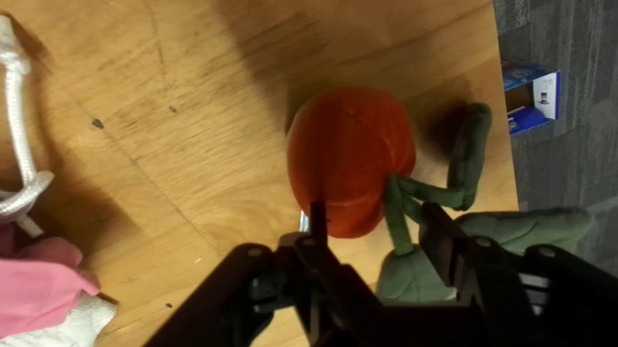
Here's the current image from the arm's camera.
front-most of the point at (71, 73), the point at (495, 275):
the point at (495, 275)
the point at (161, 242) camera distance:
26.2 centimetres
measured distance the point at (124, 249) to the point at (362, 180):
18.9 centimetres
the point at (280, 312) z-depth:
33.5 centimetres
the point at (161, 242) to the point at (71, 73) straight line:
12.8 centimetres
the point at (362, 180) depth estimate:
17.5 centimetres
d(the point at (513, 28), the point at (495, 275)):
131.2 centimetres
nearest pick (the point at (513, 28), the point at (124, 249)):
the point at (124, 249)
